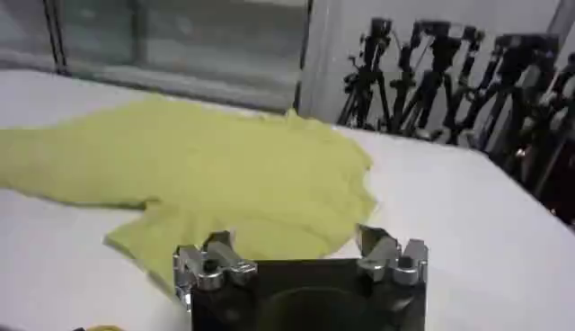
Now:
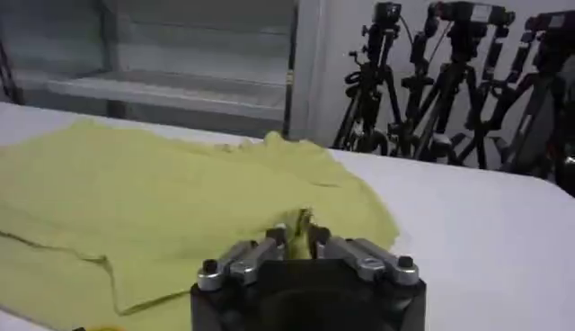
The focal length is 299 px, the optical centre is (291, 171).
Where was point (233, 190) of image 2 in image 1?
[273, 139]
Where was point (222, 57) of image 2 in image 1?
[239, 55]
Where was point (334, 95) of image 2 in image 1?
[333, 94]
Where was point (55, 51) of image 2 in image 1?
[98, 42]
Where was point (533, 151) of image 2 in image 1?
[494, 145]
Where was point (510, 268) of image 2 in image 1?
[439, 183]
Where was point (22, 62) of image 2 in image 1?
[74, 50]
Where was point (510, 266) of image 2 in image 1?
[439, 183]
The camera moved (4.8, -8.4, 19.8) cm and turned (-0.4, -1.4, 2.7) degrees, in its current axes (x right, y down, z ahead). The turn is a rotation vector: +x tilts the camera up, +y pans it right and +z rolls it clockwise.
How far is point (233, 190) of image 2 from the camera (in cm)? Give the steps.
In image 1: (273, 139)
Lens distortion: small
Without the rotation = (273, 139) rotated by (0.4, 1.4, -2.7) degrees = (279, 138)
Shift in y = 138 - 190 = -52 px
Pixels from centre = 138 - 171 = -33 px
Depth = (focal length · move down - pixels from centre · move ahead) / shift = (299 · (-8.4) - (-33) · 19.8) / (-52) = (-2511.6 - (-653.4)) / (-52) = -1858.2 / (-52) = 35.7 cm
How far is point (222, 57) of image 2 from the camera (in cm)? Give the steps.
In image 1: (239, 55)
Lens distortion: small
Without the rotation = (239, 55) rotated by (0.4, 1.4, -2.7) degrees = (241, 55)
Shift in x = 241 - 222 = 19 px
Pixels from centre = 241 - 291 = -50 px
Depth = (focal length · move right - pixels from centre · move ahead) / shift = (299 · 4.8 - (-50) · 19.8) / 19 = (1435.2 - (-990)) / 19 = 2425.2 / 19 = 127.6 cm
